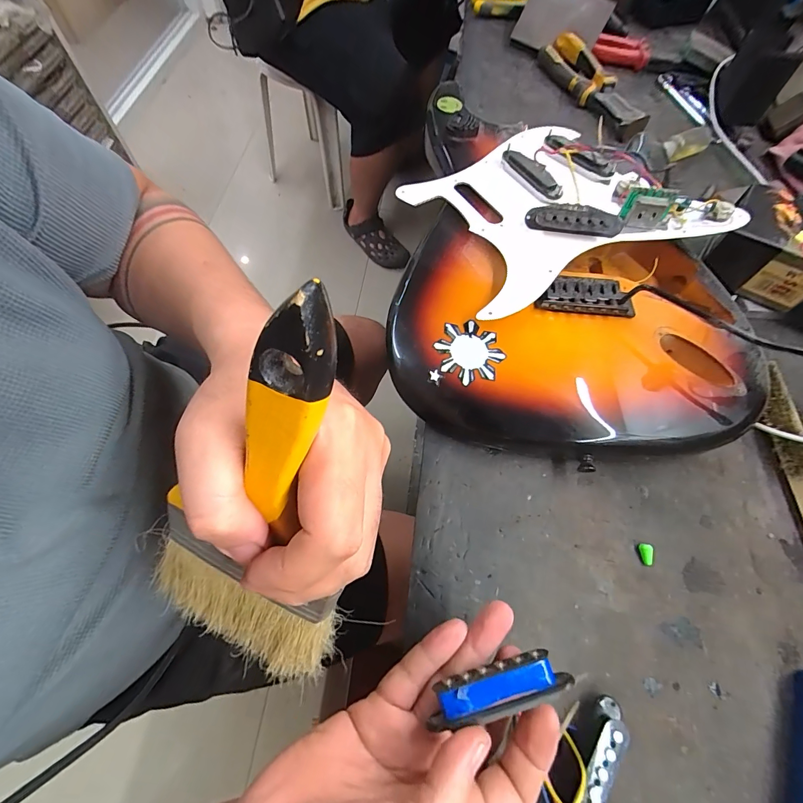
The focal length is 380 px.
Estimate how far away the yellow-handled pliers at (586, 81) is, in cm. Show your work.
Opposite edges: (551, 43), (633, 137)
Actual size across the view ≈ 17.7 cm
Apparent size = √((633 - 551)² + (137 - 43)²) = 125 px
Distance = focal length · actual size / apparent size = 380 · 17.7 / 125 = 53.8 cm
